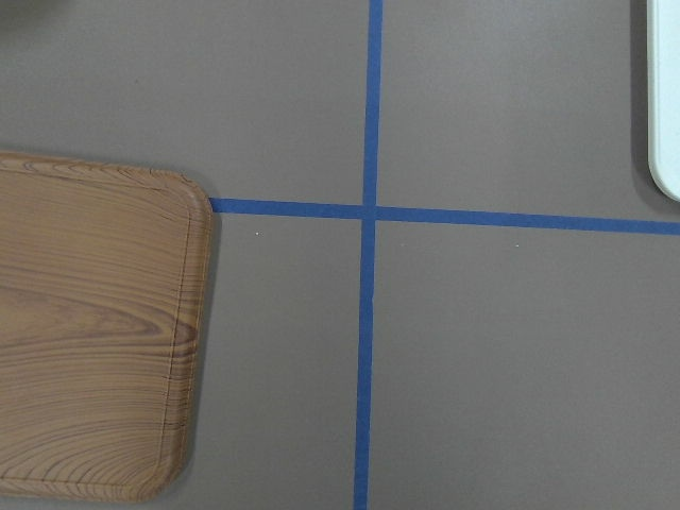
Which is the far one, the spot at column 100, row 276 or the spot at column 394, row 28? spot at column 394, row 28
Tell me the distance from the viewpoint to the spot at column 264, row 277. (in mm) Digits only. 341
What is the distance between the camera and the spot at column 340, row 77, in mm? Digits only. 357
